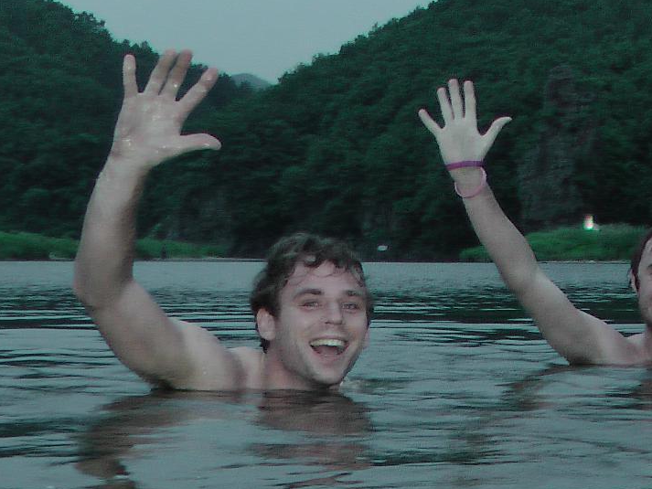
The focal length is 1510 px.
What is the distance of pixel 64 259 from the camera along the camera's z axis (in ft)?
206

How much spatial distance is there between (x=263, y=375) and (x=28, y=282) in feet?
71.9

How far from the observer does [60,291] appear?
2311cm

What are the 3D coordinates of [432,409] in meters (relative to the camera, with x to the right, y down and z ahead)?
(0.44, 0.68, 6.14)

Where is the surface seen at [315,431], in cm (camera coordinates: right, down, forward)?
(-4, 66, 528)

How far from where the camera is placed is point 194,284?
29.0 m

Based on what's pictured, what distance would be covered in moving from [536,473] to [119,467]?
122 cm

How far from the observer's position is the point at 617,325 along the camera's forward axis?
1303cm

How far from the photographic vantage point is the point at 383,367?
8322 mm

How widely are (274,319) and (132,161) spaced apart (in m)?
1.59

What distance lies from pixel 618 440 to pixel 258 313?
7.13 feet

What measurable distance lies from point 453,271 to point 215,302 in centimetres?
2577

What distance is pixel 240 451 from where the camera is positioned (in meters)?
4.77

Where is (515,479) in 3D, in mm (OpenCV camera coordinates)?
(536, 665, 4231)

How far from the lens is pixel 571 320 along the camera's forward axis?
769 cm

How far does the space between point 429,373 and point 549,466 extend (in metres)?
3.56

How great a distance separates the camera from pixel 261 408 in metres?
6.08

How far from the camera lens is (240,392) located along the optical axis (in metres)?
6.75
